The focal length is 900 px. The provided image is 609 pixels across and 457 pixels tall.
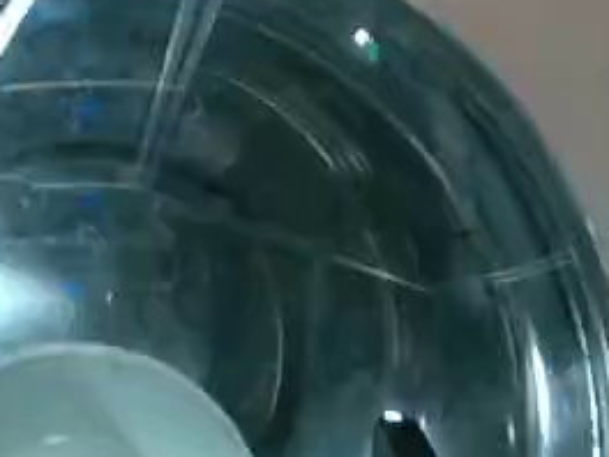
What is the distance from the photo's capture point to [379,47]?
7.67 inches

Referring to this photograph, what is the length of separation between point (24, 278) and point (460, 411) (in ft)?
0.354

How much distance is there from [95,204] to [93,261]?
0.015 meters

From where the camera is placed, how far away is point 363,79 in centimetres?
20.0

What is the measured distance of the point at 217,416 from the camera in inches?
6.13

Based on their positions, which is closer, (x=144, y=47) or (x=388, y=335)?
(x=144, y=47)

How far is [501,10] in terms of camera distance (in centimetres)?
33.4

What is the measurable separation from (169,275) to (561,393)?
93 mm

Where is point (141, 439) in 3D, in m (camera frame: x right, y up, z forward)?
(-0.025, -0.033, 0.140)

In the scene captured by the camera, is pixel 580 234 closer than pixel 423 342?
Yes

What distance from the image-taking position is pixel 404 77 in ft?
0.649

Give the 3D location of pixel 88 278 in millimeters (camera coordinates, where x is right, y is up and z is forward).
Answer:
(-54, -12, 221)

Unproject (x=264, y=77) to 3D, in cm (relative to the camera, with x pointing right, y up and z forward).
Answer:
(-0.9, 3.5, 20.4)

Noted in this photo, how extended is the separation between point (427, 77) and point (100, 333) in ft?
0.327

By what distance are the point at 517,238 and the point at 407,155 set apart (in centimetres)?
3.0

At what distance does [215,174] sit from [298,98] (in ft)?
0.097

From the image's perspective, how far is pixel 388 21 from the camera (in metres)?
0.191

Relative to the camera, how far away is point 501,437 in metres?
0.213

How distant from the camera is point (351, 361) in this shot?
225 millimetres

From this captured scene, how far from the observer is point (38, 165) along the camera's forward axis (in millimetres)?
211

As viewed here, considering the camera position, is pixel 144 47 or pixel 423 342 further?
pixel 423 342
